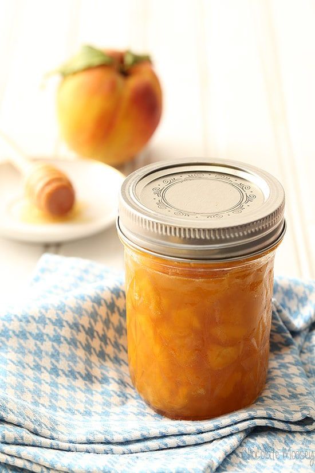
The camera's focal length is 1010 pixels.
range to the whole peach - 67.8 cm
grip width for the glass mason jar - 6.4 cm
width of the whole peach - 7.2 cm
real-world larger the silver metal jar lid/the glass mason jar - the glass mason jar
